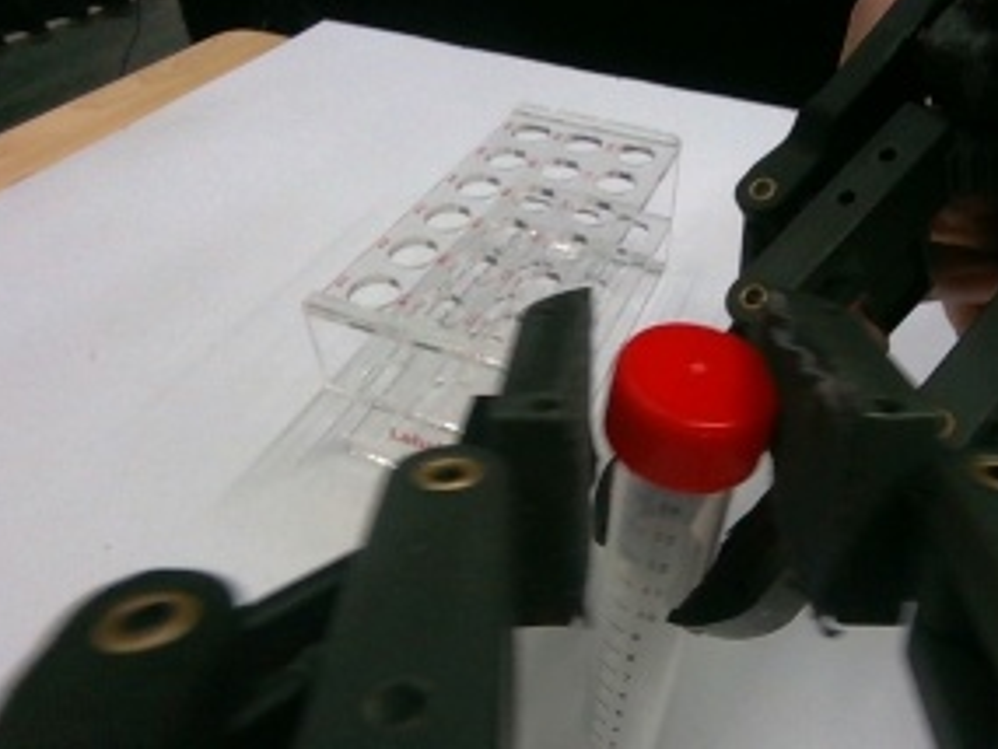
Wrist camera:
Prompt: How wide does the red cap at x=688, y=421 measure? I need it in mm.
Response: 20

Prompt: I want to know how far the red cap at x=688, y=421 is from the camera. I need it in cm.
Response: 9.2

